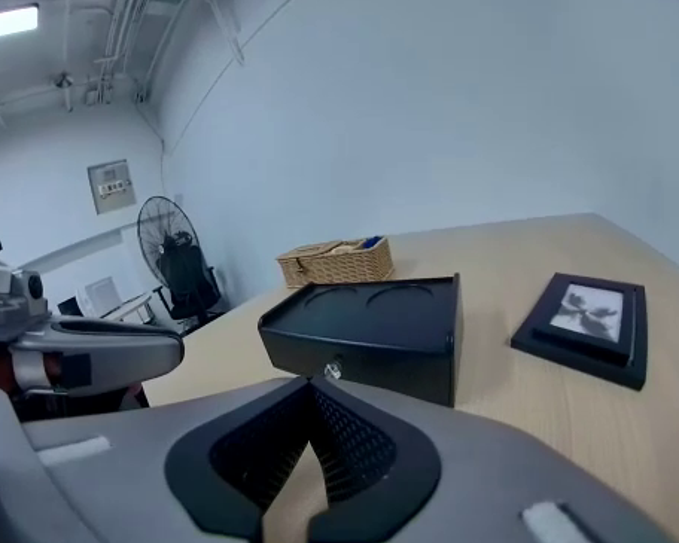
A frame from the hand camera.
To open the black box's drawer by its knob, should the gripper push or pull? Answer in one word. Pull
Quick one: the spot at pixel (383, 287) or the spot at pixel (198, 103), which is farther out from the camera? The spot at pixel (198, 103) is further away.
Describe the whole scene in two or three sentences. A robot gripper reaches over a light wooden table that holds a black box, a woven basket and a dark picture frame. The table stands against a plain pale wall. In the background there are a large fan, a dark chair and pipes along the ceiling.
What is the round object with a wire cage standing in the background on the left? A large fan
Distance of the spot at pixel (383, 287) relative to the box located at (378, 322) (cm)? Estimated: 8.8 centimeters.
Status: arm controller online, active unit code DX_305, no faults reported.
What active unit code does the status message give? DX_305
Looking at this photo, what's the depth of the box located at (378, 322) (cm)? Maybe 24.4 centimeters.
